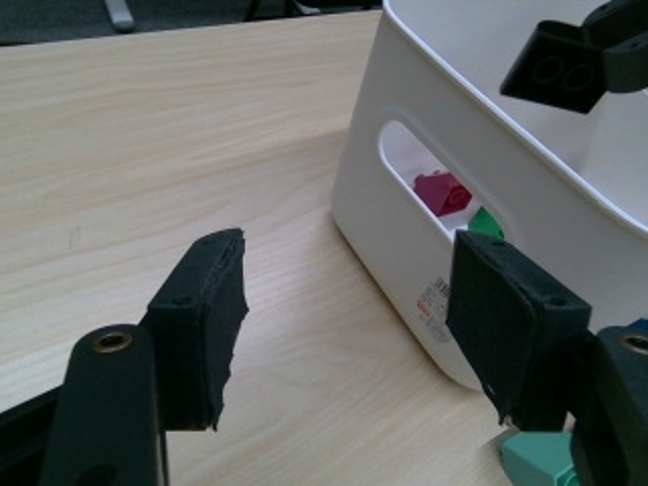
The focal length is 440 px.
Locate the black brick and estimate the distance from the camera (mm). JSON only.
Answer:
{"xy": [551, 69], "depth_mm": 216}

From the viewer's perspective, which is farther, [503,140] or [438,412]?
[438,412]

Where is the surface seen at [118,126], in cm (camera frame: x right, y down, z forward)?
(-15.4, -8.7, 32.4)

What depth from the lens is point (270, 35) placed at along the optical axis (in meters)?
0.447

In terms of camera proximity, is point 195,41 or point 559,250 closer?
point 559,250

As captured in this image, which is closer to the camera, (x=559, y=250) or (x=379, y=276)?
(x=559, y=250)

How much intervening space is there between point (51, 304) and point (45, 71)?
217 mm

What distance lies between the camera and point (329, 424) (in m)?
0.226

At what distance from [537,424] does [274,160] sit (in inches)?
11.26

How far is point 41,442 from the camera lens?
2.41 inches

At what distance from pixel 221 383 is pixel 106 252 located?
20.8 centimetres

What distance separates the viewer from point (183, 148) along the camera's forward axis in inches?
12.73

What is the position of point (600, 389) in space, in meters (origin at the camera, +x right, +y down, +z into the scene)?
(0.039, 0.021, 0.063)

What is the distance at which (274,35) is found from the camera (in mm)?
448

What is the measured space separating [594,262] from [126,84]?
354mm

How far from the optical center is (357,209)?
26.3 cm

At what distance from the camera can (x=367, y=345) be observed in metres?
0.258

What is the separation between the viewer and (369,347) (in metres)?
0.257
